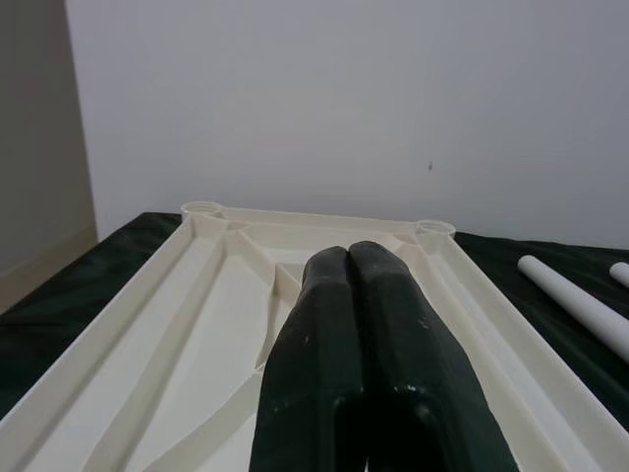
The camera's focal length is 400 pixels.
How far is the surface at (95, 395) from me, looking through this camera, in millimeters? Around 242 millimeters
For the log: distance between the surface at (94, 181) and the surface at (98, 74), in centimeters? Around 15.6 centimeters
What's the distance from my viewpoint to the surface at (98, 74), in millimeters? Around 522 millimeters
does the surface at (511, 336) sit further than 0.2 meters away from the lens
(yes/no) Yes
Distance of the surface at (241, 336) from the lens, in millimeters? Around 323 millimeters
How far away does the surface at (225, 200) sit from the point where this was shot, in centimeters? Around 60.0 centimeters
